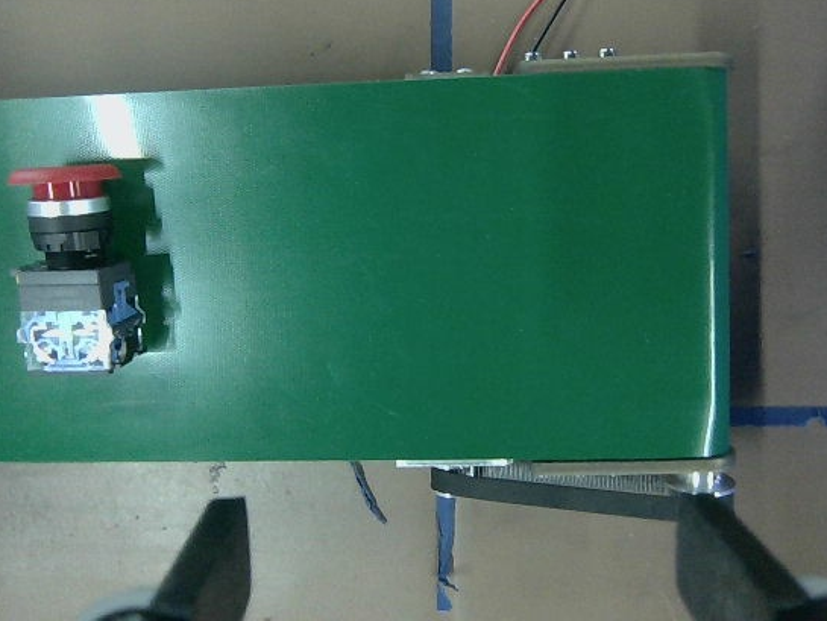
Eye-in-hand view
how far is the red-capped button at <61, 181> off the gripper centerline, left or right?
Roughly 14.5 centimeters left for the red-capped button at <61, 181>.
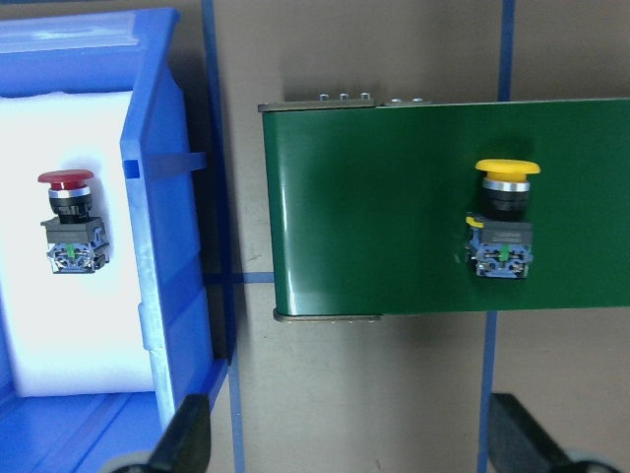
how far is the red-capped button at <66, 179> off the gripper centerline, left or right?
Roughly 19.9 centimeters left for the red-capped button at <66, 179>.
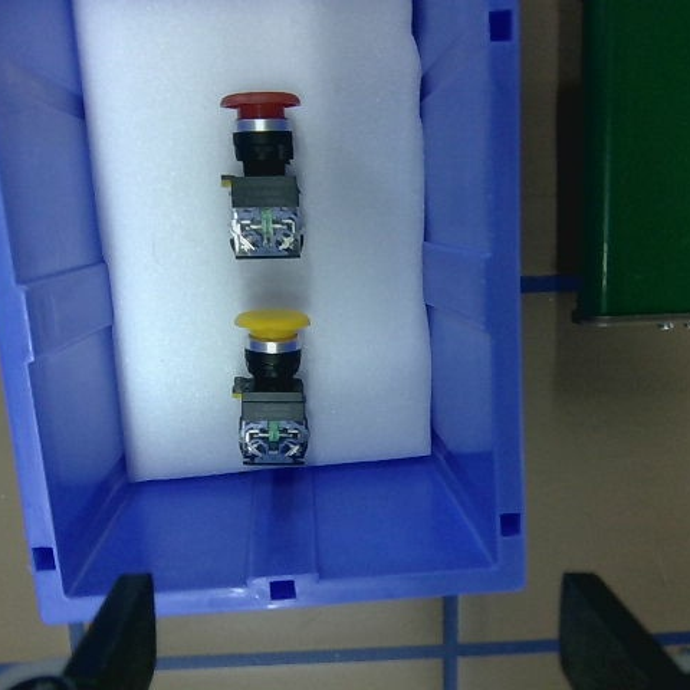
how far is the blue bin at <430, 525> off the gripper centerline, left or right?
Roughly 4.2 centimeters right for the blue bin at <430, 525>.
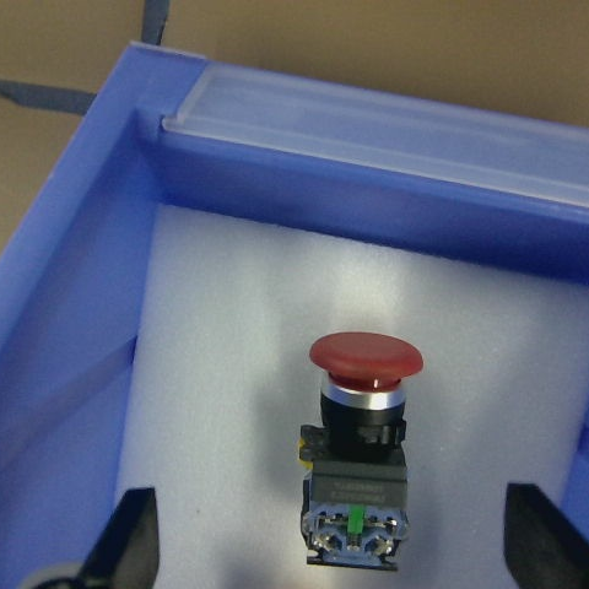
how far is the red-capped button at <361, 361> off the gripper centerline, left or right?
Roughly 1.3 centimeters right for the red-capped button at <361, 361>.
